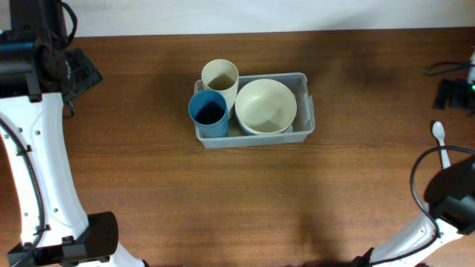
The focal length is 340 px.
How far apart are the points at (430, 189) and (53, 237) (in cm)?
56.4
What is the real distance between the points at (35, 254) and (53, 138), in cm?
15.8
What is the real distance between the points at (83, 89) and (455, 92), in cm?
73.4
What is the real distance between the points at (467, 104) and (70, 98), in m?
0.772
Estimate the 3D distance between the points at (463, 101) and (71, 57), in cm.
76.5
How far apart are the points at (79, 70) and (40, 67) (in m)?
0.185
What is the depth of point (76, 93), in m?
0.554
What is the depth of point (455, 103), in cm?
71.3
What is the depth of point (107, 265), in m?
0.521
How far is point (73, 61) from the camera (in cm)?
55.2
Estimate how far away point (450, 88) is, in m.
0.741
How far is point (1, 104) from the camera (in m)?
0.372
